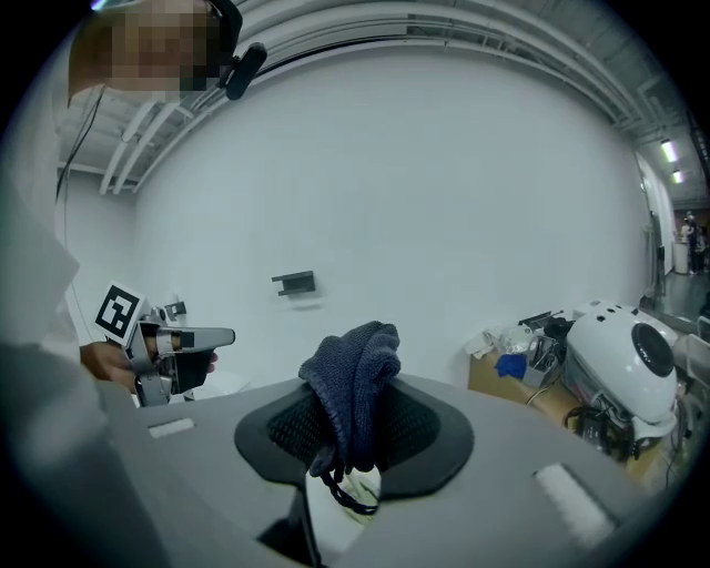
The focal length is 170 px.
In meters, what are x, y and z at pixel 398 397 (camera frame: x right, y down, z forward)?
(0.023, 0.058, 0.078)

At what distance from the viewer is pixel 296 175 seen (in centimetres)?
72.7

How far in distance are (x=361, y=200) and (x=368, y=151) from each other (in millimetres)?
261

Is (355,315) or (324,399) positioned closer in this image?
(324,399)

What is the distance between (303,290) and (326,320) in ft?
0.637

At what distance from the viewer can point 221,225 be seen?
0.821m

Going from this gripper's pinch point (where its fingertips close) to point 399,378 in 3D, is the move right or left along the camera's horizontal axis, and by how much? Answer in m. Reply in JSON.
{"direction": "right", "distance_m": 0.034}

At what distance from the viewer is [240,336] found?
2.957 ft

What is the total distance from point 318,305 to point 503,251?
941 mm

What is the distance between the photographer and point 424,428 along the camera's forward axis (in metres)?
0.058

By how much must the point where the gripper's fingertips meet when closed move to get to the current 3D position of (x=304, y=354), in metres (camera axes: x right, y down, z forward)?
(-0.268, 0.302, 0.744)

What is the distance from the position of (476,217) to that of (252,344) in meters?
1.381

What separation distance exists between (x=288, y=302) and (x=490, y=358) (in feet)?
3.190

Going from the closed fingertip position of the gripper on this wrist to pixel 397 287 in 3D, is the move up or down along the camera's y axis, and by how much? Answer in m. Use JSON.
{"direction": "up", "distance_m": 0.057}

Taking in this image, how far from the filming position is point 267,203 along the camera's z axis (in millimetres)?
766

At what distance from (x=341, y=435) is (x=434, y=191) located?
0.867 m

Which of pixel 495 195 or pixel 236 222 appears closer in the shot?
pixel 495 195

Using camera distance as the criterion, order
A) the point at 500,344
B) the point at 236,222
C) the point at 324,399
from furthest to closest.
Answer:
1. the point at 236,222
2. the point at 500,344
3. the point at 324,399

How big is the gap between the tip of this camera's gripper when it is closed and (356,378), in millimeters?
20

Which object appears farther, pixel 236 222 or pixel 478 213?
pixel 236 222

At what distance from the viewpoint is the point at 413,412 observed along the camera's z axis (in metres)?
0.067

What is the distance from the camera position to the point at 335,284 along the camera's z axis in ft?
2.553

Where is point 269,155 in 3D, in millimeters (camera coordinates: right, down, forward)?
(-480, -739, 726)

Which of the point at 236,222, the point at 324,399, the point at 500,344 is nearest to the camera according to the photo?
the point at 324,399

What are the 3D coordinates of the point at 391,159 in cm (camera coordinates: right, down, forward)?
(16.7, -60.9, 66.3)

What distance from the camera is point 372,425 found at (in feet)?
0.269

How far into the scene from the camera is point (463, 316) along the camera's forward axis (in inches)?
28.13
